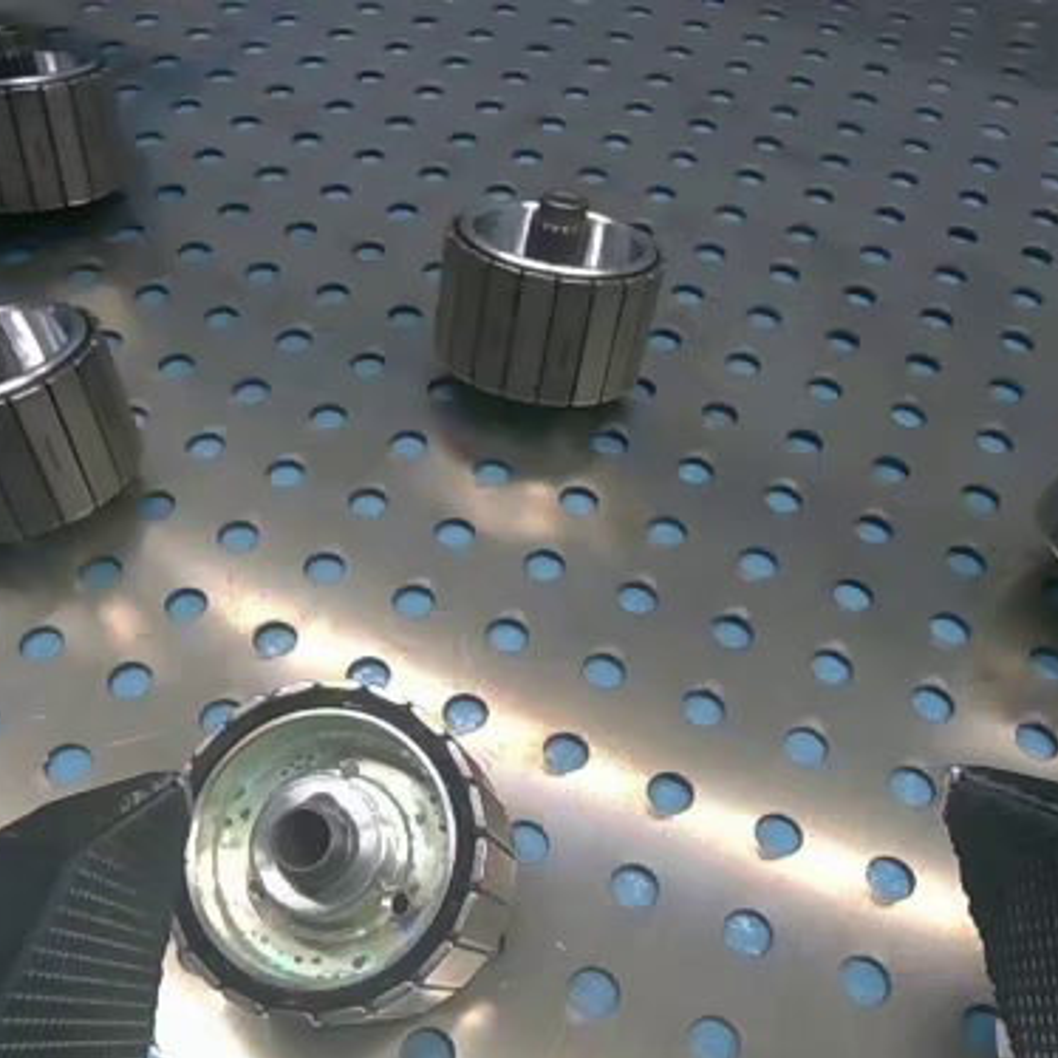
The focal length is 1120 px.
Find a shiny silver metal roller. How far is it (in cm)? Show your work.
Location: (550, 284)
Opposite edges: (441, 283), (651, 313)
Span in pixels = √((651 - 441)² + (313 - 283)²) = 212 px
Actual span ≈ 3.7 cm
Depth = focal length × actual span / span in pixels = 1120 × 3.7 / 212 = 19.5 cm
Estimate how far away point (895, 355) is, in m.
0.218
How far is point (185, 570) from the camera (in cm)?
18.1
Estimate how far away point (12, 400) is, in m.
0.159
